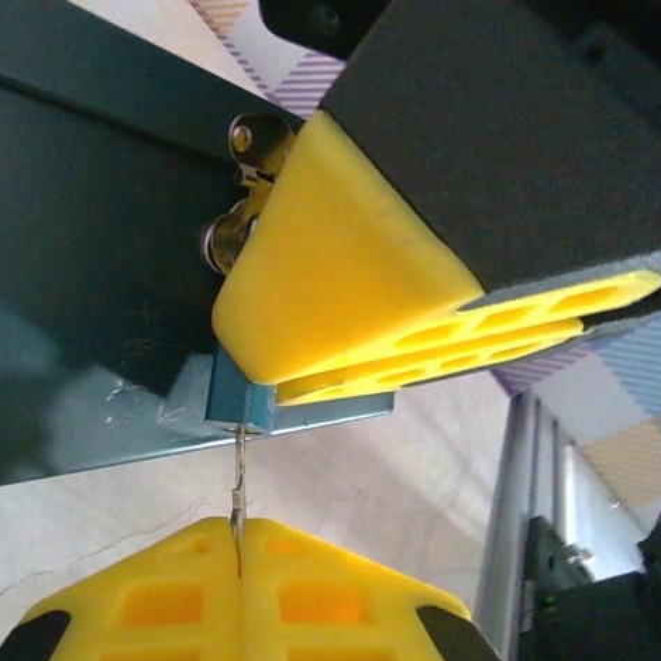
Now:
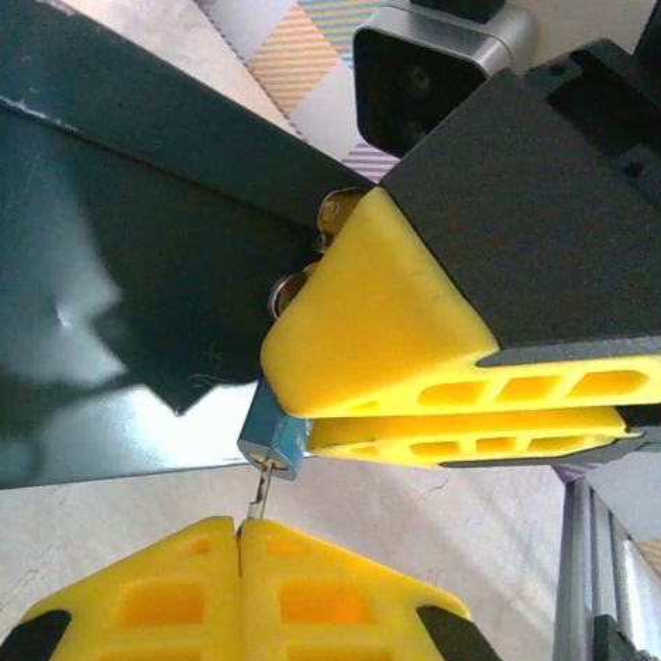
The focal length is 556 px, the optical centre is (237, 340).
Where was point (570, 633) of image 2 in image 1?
[503, 537]
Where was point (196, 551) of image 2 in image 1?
on the gripper
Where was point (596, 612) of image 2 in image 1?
[531, 514]
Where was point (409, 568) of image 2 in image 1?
[337, 490]
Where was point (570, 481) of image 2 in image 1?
[517, 394]
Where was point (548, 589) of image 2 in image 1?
[484, 497]
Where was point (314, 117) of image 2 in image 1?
[253, 35]
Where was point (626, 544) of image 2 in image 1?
[568, 449]
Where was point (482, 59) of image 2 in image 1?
out of view
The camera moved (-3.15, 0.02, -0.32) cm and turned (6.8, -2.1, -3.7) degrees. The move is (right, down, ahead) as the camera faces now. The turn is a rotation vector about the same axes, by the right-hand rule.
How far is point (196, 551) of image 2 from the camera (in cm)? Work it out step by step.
In image 1: it moves with the camera, so can't triangulate
Depth by eye ≈ 8.0 cm
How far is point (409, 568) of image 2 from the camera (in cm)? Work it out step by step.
In image 1: (337, 490)
Lens distortion: small
Corrected for the turn = (337, 490) rotated by (-6.8, 2.1, 3.7) degrees = (350, 572)
Shift in x = 350 − 409 = -59 px
Pixels from centre = 350 − 237 = 113 px
Depth = (focal length × move right − pixels from centre × move ahead) / shift = (556 × (-3.15) − 113 × (-0.32)) / (-59) = (-1751.4 − (-36.16)) / (-59) = -1715.24 / (-59) = 29.1 cm
